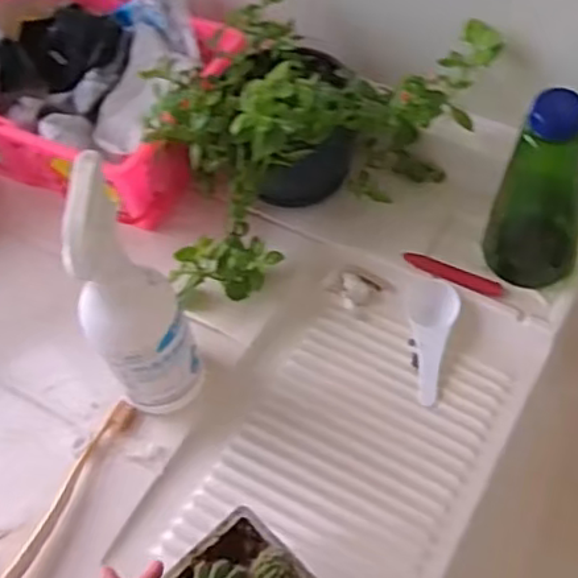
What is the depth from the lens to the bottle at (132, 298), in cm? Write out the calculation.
Edges: (72, 164), (197, 394)
True size across the view ≈ 19.6 cm
Apparent size = √((197 - 72)² + (394 - 164)²) = 262 px
Focal length ≈ 760 px
Depth = focal length × true size / apparent size = 760 × 19.6 / 262 = 56.9 cm
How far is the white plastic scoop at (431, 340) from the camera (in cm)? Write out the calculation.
Edges: (432, 278), (432, 405)
True size across the view ≈ 11.5 cm
Apparent size = 405 - 278 = 127 px
Depth = focal length × true size / apparent size = 760 × 11.5 / 127 = 68.8 cm
